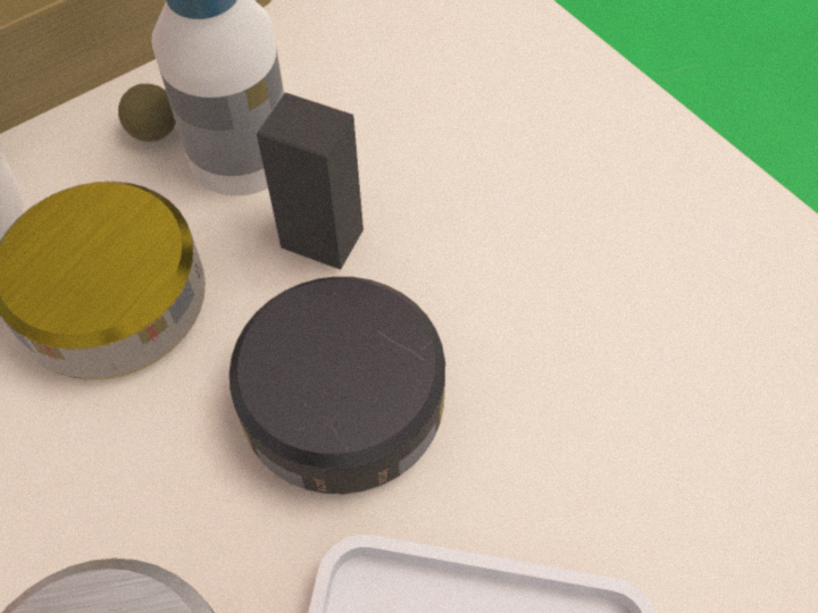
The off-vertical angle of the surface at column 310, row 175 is 0 deg.
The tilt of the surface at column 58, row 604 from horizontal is 0 deg.
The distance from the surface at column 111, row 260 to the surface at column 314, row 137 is 10.1 cm.
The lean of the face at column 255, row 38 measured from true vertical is 30 deg.
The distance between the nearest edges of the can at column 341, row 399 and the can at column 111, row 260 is 3.2 cm.
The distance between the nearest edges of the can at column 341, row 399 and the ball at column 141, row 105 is 12.4 cm.
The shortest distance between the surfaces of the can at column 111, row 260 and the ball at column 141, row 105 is 4.2 cm.
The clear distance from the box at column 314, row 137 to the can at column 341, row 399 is 2.3 cm.
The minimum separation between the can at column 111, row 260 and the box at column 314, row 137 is 3.6 cm.
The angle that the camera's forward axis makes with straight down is 32 deg.
